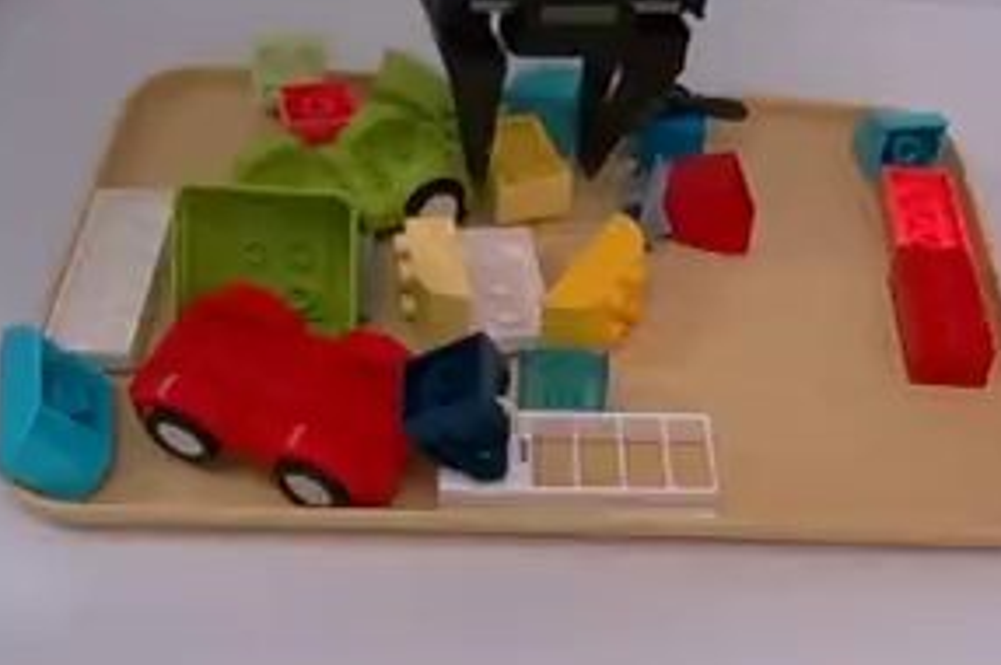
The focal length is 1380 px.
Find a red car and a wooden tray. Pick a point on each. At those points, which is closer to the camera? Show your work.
Red car: pixel (239, 379), depth ≈ 45.8 cm
Wooden tray: pixel (838, 453), depth ≈ 51.8 cm
Compare the depths: 45.8 < 51.8
Closer to the camera: red car
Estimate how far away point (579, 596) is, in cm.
46.3
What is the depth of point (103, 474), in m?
0.46
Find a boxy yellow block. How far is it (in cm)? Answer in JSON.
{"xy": [596, 302], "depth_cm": 51.4}
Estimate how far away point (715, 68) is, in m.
0.70
